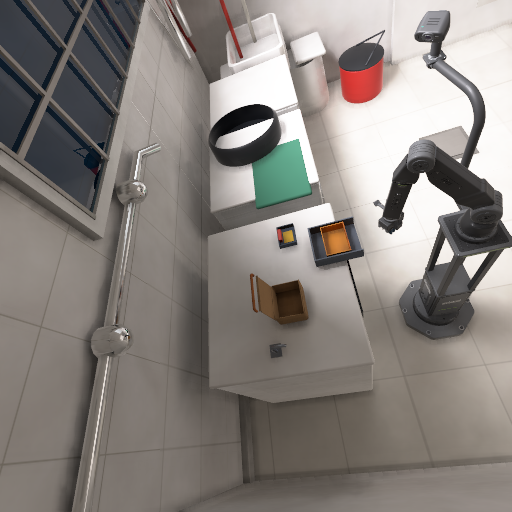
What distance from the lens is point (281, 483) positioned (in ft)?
5.117

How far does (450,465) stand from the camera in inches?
60.51

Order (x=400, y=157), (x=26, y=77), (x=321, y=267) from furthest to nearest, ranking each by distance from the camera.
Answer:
(x=400, y=157) → (x=321, y=267) → (x=26, y=77)

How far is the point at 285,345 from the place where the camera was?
1.107 m

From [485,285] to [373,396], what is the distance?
3.161 ft

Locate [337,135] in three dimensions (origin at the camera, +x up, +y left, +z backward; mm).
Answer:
(1120, -758, -2846)

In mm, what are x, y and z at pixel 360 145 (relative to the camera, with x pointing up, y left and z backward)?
(975, -922, -2702)

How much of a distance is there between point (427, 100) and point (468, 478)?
2.787 meters

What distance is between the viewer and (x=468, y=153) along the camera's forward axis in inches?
43.25

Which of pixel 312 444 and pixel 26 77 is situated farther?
pixel 312 444

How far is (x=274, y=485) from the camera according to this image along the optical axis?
1.517 m

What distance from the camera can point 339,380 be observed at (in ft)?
4.407

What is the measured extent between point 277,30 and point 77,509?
2906 millimetres

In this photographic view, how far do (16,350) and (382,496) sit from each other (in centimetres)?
118.8

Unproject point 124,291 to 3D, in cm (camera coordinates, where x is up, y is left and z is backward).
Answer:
(-13.2, 49.0, -113.9)

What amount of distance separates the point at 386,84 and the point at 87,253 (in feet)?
10.280

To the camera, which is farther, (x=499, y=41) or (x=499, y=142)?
(x=499, y=41)

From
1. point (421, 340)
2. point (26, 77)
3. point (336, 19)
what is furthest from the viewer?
point (336, 19)

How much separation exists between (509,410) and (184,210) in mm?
2039

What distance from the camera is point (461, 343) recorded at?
69.54 inches

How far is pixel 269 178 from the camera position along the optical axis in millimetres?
1666

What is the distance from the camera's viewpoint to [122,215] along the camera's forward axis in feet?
4.060

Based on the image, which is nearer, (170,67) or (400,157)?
(170,67)
